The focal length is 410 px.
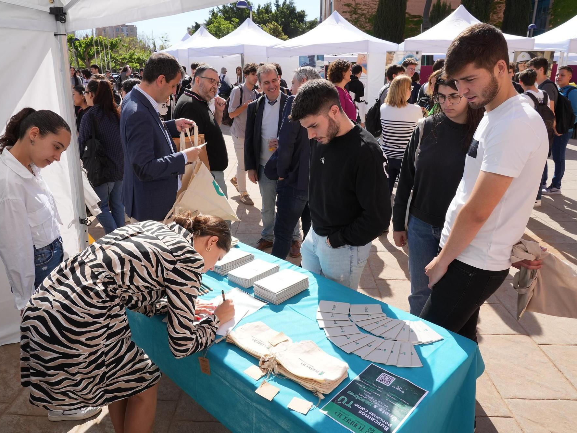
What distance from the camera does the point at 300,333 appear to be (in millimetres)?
1749

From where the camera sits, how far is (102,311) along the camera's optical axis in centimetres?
153

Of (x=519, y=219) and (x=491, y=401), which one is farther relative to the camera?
(x=491, y=401)

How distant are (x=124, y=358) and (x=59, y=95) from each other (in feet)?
6.99

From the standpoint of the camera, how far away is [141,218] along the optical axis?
9.23ft

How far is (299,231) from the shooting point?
175 inches

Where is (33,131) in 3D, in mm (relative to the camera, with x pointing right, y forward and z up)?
(-1324, 2112, 443)

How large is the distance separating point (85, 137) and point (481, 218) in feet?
11.5

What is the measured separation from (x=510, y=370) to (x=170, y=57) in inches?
117

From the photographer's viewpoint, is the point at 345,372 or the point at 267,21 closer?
the point at 345,372

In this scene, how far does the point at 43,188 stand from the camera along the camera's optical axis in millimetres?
2325

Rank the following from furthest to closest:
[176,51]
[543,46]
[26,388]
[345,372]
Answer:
[176,51]
[543,46]
[26,388]
[345,372]

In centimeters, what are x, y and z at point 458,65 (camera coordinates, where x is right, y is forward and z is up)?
(62, 151, 55)

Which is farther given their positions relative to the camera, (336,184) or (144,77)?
(144,77)

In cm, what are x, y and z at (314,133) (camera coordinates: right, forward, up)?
(13, 209, 42)

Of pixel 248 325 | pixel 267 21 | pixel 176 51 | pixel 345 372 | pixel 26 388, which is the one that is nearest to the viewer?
pixel 345 372

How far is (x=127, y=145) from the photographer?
2611 millimetres

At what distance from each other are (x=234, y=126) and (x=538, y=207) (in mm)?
4419

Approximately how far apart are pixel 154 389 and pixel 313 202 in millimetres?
1234

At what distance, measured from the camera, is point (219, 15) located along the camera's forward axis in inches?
2054

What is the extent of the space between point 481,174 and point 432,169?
69 cm

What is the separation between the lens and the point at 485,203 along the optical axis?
1.51 m

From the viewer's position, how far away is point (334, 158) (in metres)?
2.11
